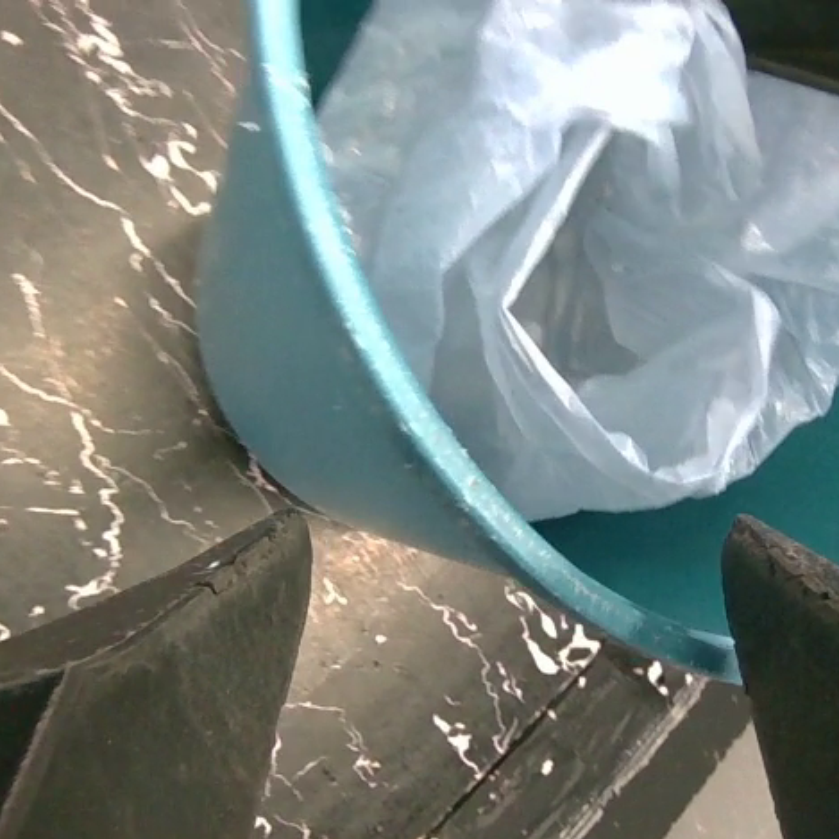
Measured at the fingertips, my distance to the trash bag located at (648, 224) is 3.1 inches.
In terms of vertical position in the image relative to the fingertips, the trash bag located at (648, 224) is further up.
